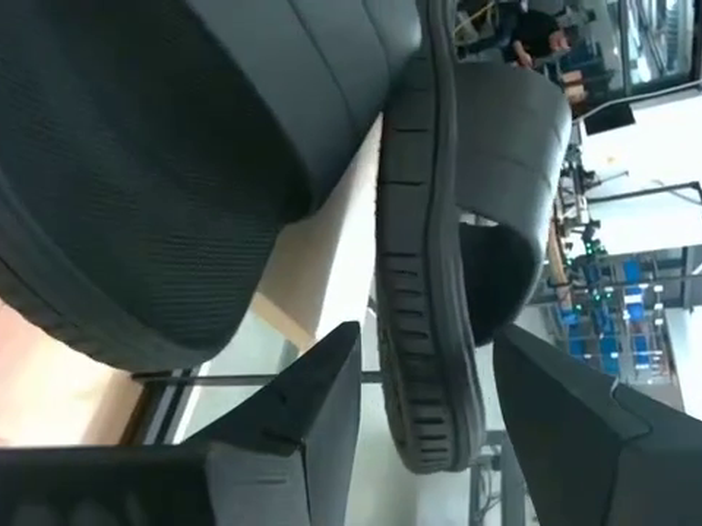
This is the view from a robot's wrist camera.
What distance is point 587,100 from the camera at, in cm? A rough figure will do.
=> 382 cm.
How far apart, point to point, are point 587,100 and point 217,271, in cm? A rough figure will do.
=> It's about 443 cm.
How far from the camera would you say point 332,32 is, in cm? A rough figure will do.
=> I'd estimate 13 cm.
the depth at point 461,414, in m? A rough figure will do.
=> The depth is 0.11 m.
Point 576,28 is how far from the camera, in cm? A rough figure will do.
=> Around 379 cm.
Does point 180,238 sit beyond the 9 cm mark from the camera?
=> Yep.
